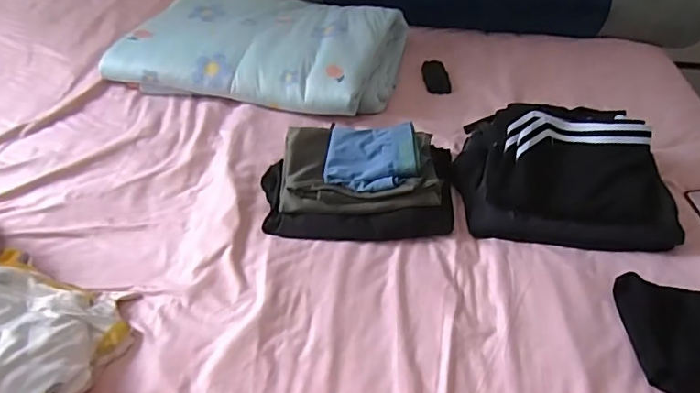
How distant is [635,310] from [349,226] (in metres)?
0.402

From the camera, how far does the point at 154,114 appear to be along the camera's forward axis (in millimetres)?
1030

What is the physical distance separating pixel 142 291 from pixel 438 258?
389 mm

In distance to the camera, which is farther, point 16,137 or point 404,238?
point 16,137

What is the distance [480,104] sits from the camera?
1.082 meters

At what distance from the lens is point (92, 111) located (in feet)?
3.424

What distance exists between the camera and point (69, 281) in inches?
28.84

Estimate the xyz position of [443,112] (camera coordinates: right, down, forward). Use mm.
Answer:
(190, -169, 1067)

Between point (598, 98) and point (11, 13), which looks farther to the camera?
point (11, 13)

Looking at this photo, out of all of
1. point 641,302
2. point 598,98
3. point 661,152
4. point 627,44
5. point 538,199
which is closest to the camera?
point 641,302

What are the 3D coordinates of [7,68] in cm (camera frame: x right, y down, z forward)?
(-66.5, -25.4, 114.9)

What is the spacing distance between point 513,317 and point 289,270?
30.0cm

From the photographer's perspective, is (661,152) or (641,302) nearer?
(641,302)

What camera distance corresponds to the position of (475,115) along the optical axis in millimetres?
1049

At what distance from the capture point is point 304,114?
1006 mm

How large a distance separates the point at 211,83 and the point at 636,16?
3.311 feet

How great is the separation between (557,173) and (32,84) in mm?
987

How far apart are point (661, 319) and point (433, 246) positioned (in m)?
0.314

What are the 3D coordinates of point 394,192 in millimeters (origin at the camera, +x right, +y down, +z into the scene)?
(67, -6, 795)

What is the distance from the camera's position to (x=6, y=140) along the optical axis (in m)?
0.970

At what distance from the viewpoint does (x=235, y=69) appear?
103.2cm

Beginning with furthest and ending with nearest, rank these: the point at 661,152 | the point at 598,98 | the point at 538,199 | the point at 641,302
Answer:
the point at 598,98, the point at 661,152, the point at 538,199, the point at 641,302

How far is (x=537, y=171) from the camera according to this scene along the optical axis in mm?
794
